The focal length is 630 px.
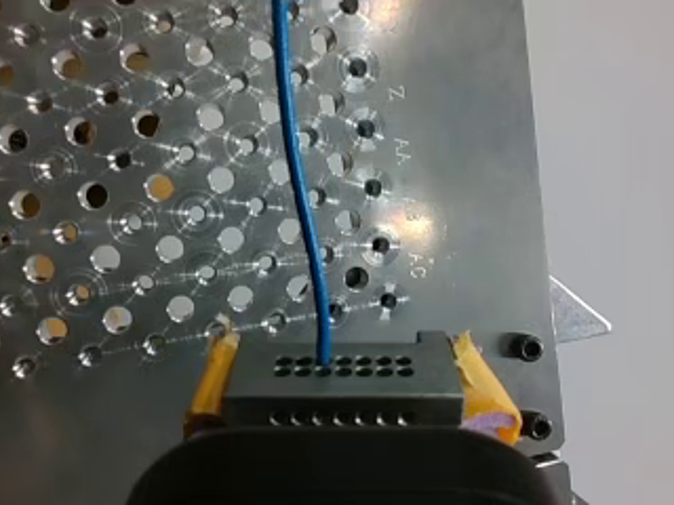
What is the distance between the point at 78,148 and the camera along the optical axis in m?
0.198

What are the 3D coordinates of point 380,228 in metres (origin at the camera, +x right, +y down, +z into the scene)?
(0.015, -0.008, 0.219)

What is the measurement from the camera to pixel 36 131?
0.195 m

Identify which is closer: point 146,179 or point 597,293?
point 146,179

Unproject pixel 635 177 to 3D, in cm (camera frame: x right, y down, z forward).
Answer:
(12.1, -3.0, 26.0)

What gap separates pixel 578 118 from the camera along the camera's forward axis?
0.254 meters

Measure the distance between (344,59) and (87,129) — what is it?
0.085m

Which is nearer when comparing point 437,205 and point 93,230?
point 93,230

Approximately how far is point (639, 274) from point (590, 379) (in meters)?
0.048

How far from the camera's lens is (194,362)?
210mm

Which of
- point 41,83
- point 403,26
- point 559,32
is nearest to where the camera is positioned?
point 41,83

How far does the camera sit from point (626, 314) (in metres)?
0.262

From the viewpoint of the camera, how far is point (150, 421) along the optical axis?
0.209 metres

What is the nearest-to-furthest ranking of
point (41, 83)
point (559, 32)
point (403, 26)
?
point (41, 83) < point (403, 26) < point (559, 32)

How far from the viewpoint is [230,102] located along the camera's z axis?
0.206 metres

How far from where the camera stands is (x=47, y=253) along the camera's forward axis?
199mm

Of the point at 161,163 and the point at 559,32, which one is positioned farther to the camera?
the point at 559,32

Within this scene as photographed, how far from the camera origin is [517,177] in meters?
0.228

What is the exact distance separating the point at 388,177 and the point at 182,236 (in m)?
0.072

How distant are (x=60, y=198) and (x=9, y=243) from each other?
20mm

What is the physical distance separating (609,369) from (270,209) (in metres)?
0.158

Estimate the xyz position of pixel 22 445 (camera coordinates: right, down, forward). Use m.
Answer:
(-0.101, 0.062, 0.201)
